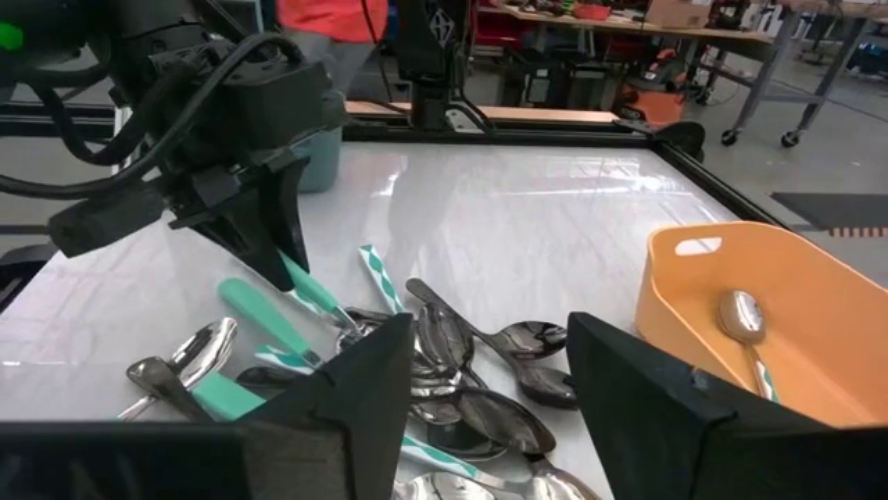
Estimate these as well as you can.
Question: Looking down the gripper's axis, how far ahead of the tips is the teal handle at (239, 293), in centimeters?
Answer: 20.9cm

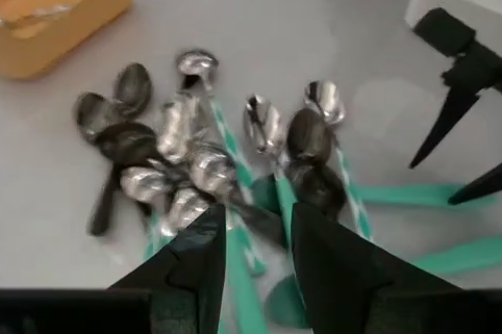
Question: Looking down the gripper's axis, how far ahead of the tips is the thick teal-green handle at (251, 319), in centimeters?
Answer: 7.8cm

